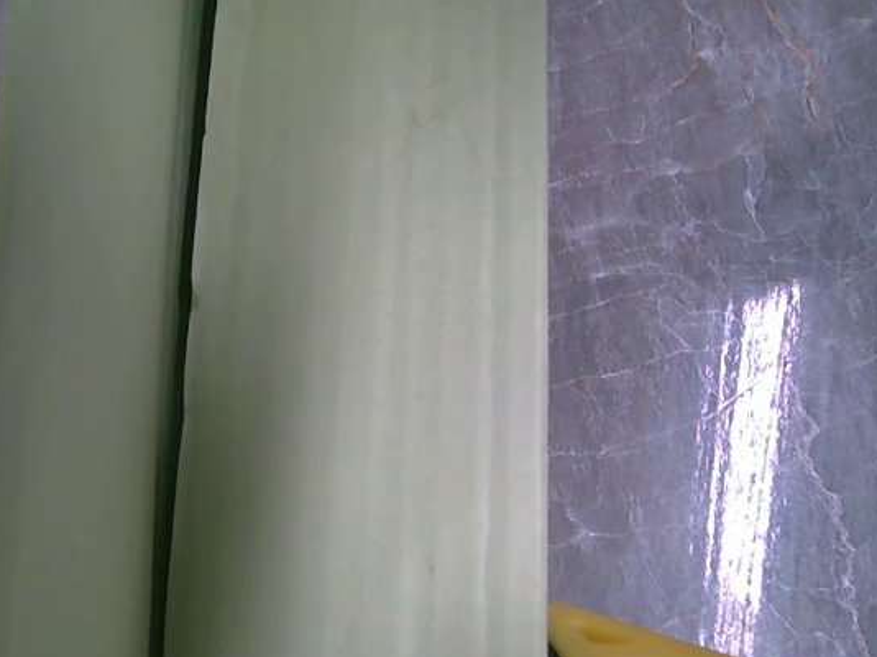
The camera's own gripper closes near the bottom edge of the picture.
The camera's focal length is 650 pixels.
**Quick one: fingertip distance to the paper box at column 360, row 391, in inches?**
1.7 inches

